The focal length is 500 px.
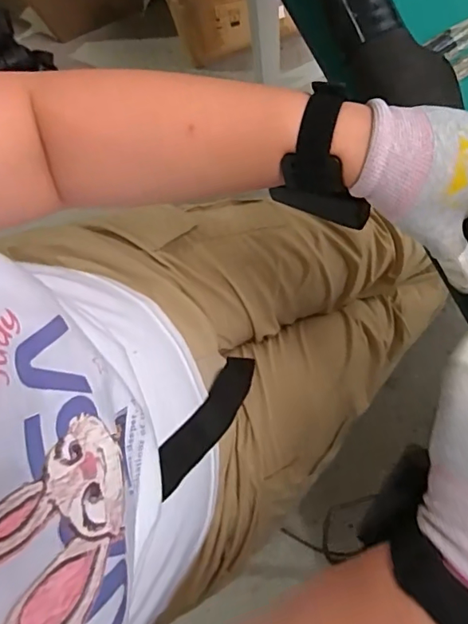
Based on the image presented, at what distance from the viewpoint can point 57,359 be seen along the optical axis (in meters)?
0.313

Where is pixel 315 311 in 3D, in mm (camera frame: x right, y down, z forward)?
(117, -8, 711)

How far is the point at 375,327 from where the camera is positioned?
75.1 centimetres

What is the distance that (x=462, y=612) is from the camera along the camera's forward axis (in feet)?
0.941

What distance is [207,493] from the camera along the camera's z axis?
463 millimetres

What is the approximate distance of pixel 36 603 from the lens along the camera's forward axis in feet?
0.856

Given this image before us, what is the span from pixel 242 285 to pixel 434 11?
346mm

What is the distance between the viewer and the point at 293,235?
24.93 inches

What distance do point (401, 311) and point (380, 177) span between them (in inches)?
23.21

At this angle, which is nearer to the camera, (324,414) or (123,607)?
(123,607)

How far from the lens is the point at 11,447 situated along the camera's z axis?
276 mm

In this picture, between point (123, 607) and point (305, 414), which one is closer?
point (123, 607)

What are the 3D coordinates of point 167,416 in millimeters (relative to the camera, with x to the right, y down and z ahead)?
(-50, 77, 436)

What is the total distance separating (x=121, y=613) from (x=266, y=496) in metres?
0.275

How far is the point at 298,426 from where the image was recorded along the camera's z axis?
604mm

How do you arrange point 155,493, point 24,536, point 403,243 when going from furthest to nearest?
point 403,243
point 155,493
point 24,536

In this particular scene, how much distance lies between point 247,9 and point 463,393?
875mm

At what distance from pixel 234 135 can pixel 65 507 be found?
0.219m

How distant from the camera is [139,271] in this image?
0.537 meters

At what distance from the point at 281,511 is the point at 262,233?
307 millimetres

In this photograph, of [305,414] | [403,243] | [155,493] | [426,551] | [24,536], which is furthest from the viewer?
[403,243]

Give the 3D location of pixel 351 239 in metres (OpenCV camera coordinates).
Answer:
(0.166, -0.105, 0.679)

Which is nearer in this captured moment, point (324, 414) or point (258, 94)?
point (258, 94)
